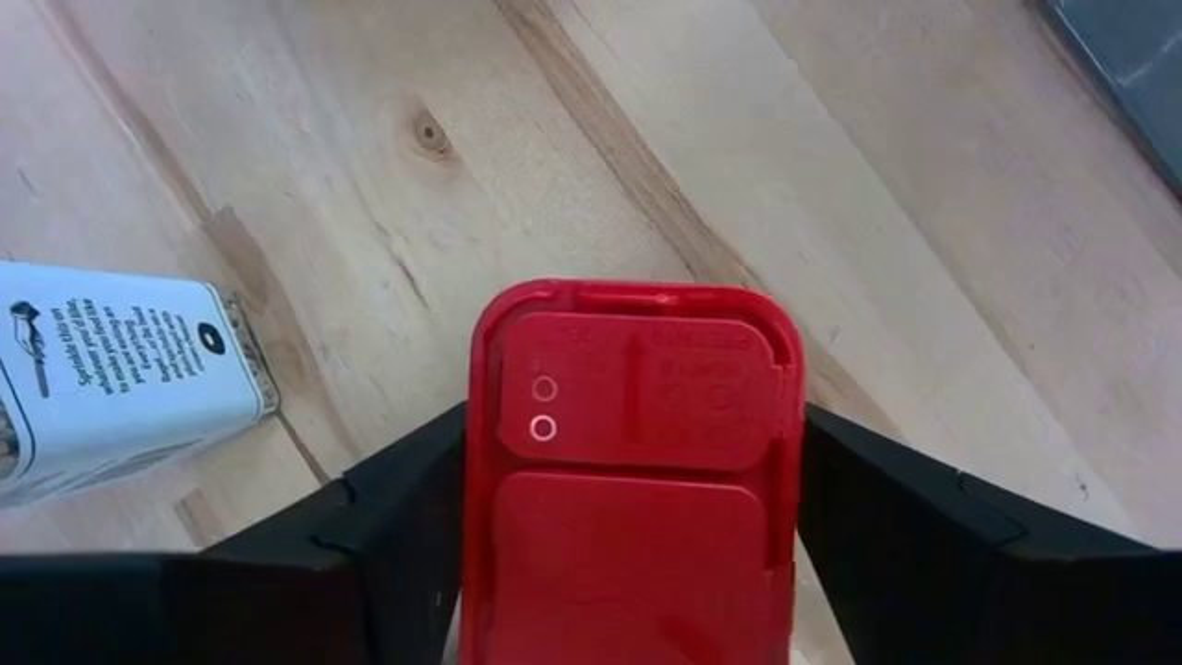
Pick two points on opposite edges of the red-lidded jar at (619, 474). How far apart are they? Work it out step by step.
Actual size: about 4.8 cm
Edge pixels: (466, 469), (800, 481)
Size in pixels = sqrt((800 - 466)^2 + (481 - 469)^2) = 334 px
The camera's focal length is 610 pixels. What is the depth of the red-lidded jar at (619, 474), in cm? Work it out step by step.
Distance = focal length * actual size / size in pixels = 610 * 4.8 / 334 = 8.8 cm
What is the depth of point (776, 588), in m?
0.08
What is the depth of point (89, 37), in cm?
18.5
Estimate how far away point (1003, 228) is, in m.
0.15
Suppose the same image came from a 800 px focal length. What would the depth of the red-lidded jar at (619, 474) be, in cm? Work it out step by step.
Distance = focal length * actual size / size in pixels = 800 * 4.8 / 334 = 11.5 cm
